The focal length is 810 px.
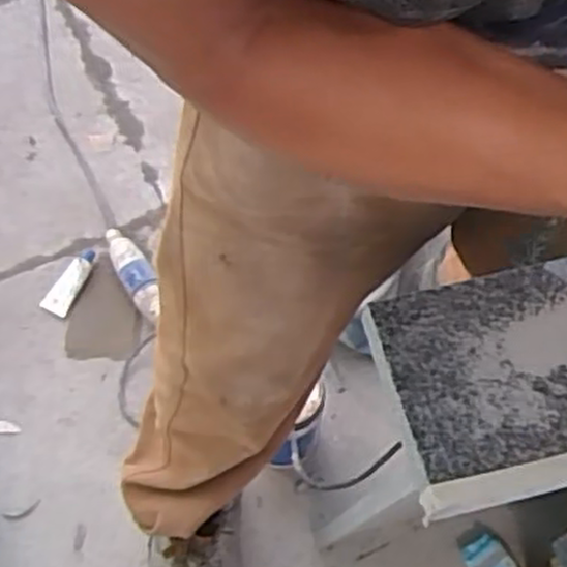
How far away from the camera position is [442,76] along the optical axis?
31.8 centimetres

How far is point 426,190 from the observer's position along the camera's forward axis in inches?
12.89

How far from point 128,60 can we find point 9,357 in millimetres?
570

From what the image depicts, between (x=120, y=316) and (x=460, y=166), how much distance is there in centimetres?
92.3

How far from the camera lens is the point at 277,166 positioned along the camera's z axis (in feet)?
1.639

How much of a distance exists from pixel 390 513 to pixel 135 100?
79.2 centimetres

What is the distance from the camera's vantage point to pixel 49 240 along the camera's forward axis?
1255 millimetres

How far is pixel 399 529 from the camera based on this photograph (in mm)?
1068

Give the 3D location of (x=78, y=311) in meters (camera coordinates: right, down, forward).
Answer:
(-0.302, 0.041, 1.189)

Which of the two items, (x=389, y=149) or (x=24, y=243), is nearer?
(x=389, y=149)

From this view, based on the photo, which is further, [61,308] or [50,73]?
[50,73]

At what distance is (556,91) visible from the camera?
31.8 cm

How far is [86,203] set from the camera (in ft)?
4.186

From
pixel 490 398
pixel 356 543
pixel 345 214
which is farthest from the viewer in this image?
pixel 356 543

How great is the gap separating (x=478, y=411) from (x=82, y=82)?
1185 mm

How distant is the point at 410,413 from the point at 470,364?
0.037m

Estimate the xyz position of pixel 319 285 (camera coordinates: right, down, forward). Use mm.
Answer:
(27, 1, 607)

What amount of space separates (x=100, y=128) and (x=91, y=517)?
626mm

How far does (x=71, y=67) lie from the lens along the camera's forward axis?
4.545ft

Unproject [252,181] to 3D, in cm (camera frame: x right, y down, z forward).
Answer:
(-2.0, -6.6, 51.5)

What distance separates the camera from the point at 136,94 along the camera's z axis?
54.26 inches

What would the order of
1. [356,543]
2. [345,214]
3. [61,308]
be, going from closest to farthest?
[345,214] → [356,543] → [61,308]
